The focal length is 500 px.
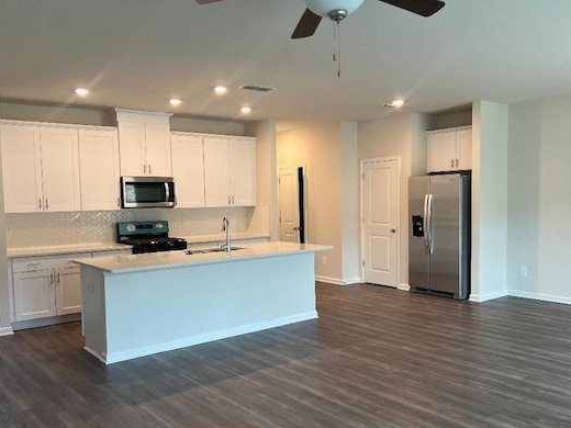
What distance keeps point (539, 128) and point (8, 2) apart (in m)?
6.05

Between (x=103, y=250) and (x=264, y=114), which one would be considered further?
(x=264, y=114)

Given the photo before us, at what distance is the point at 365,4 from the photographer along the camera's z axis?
3.10 m

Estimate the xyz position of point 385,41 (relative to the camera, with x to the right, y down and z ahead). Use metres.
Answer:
(0.77, -1.32, 3.83)

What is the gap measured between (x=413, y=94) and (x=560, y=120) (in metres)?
1.96

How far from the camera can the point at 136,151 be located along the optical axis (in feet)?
21.1

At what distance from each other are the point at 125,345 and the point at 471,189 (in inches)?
187

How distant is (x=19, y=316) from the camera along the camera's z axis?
543cm

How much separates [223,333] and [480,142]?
408cm

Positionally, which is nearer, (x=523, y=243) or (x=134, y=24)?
(x=134, y=24)

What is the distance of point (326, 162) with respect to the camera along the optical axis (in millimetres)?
8162

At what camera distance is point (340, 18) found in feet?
7.42

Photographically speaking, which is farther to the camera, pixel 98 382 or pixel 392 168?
pixel 392 168

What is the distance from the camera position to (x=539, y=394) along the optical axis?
11.4 feet

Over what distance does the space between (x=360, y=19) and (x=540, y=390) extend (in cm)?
289

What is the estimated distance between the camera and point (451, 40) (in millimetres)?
3851

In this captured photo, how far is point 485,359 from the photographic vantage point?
422cm

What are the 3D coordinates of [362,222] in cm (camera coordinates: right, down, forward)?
(126, 14, 808)

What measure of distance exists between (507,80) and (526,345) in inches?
106

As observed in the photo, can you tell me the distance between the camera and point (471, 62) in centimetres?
450

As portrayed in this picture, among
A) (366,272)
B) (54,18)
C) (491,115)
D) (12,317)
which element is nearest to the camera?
(54,18)

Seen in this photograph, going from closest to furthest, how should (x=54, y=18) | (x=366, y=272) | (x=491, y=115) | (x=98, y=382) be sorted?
1. (x=54, y=18)
2. (x=98, y=382)
3. (x=491, y=115)
4. (x=366, y=272)

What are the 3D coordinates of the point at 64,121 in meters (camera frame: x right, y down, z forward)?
(-2.78, -1.16, 6.22)
